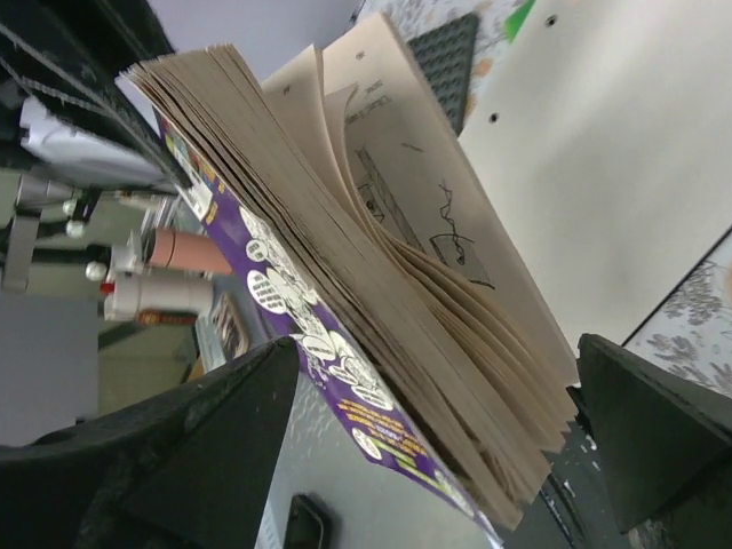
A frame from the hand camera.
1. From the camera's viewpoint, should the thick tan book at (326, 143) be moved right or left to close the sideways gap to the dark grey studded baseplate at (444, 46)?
Right.
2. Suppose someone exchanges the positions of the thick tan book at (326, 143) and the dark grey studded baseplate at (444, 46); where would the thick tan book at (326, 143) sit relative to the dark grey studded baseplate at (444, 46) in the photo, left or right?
Right.
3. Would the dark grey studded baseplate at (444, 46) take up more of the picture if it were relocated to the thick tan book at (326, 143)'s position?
Yes.
